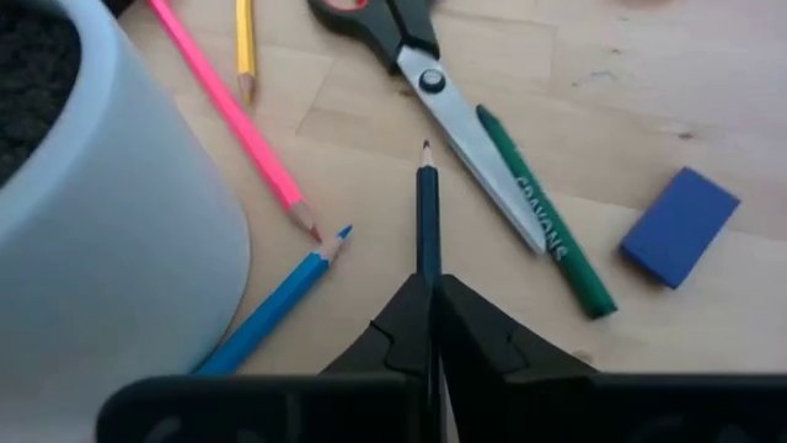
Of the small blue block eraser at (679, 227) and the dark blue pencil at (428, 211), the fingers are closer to the dark blue pencil.
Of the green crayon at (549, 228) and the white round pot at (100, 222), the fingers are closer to the green crayon.
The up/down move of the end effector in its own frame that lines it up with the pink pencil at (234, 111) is 4.4 cm up.
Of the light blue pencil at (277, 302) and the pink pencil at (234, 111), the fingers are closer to the light blue pencil.
